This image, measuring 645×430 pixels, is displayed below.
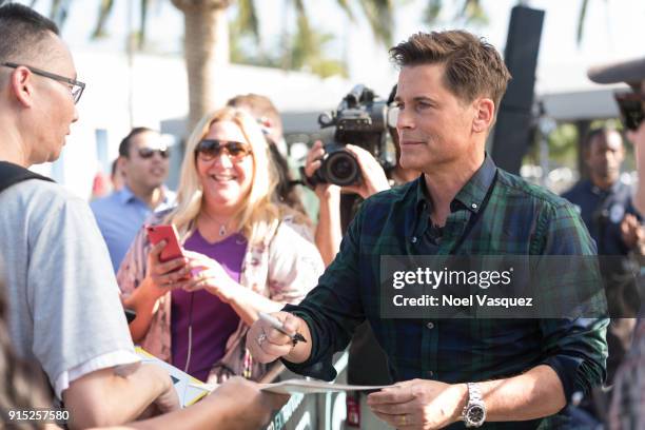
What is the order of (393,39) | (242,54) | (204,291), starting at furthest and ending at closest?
(242,54) → (393,39) → (204,291)

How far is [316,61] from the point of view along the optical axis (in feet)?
178

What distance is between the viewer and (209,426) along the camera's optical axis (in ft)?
6.20

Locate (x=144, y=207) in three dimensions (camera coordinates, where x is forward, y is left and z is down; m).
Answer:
(6.15, 1.31, -0.06)

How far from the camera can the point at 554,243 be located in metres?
2.32

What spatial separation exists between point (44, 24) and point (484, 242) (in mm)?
1351

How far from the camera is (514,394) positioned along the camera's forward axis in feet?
7.13

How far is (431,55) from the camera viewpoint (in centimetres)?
249

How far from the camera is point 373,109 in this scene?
3.98 m

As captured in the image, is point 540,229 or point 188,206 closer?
point 540,229

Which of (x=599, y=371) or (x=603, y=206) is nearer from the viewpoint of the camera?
(x=599, y=371)

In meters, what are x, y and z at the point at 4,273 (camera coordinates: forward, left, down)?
(1.73, 0.66, 0.12)

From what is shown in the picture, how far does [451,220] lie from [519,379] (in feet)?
1.68

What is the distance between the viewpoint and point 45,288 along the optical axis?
1.76 meters

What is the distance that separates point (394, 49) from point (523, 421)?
1184mm

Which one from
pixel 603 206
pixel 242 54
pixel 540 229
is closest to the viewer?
pixel 540 229

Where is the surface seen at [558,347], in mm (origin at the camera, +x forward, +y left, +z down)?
(2285, -648, 364)

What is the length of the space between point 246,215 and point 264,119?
1.14 metres

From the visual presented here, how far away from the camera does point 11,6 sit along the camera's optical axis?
223 cm

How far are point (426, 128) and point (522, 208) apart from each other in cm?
37

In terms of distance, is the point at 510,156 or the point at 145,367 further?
the point at 510,156

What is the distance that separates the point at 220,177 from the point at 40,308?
2.06 meters

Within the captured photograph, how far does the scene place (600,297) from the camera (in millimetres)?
2350
